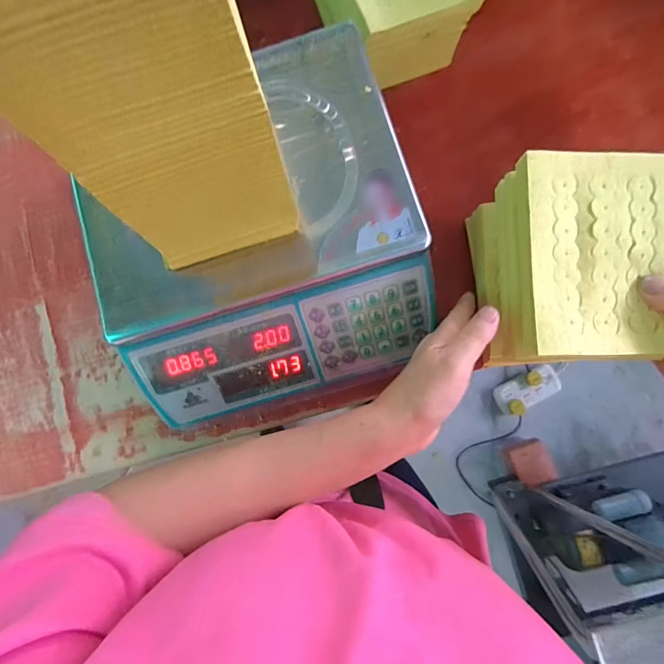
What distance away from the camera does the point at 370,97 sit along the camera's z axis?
33.7 cm

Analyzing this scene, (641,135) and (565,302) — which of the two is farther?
(641,135)

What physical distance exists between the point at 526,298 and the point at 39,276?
20.86 inches

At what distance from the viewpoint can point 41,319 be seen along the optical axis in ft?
1.46

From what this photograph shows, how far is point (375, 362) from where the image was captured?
0.38 metres

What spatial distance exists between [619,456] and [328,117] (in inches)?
55.93

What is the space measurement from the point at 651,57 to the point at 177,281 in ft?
1.87

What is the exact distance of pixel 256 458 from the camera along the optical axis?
0.28m

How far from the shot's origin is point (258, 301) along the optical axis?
342 millimetres

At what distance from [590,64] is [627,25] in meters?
0.06

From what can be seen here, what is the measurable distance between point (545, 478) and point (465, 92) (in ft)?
3.40

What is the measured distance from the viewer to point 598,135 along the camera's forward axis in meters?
0.42

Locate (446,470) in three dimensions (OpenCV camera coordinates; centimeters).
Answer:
(37.4, 45.4, 123.2)

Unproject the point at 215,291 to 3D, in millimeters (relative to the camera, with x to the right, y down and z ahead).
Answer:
(-105, -36, 339)

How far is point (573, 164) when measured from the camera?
0.30m

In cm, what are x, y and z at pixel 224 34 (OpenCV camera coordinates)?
(-4.8, -13.4, 16.9)

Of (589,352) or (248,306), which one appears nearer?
(589,352)

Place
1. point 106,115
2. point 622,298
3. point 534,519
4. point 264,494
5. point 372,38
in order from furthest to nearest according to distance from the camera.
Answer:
point 534,519 → point 372,38 → point 622,298 → point 264,494 → point 106,115

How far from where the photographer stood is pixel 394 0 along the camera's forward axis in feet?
1.21

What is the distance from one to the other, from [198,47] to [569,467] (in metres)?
1.44

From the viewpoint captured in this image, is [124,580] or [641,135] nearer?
[124,580]

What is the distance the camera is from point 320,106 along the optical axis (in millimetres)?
332

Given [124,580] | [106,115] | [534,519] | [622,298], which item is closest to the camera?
[106,115]
